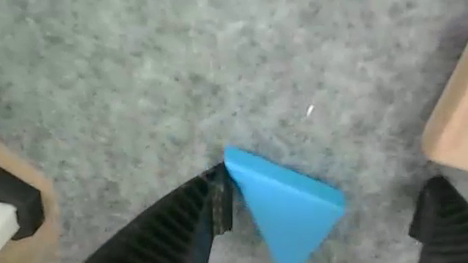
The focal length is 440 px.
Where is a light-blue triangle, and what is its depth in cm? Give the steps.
Location: (284, 206)
Opposite edges: (252, 218), (322, 182)
Size in pixels = √((322 - 252)² + (218 - 182)²) = 79 px
Physical size ≈ 2.1 cm
Distance from the camera = focal length · physical size / size in pixels = 440 · 2.1 / 79 = 11.7 cm
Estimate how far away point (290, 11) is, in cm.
9.7
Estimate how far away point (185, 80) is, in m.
0.108
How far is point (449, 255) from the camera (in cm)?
8.8
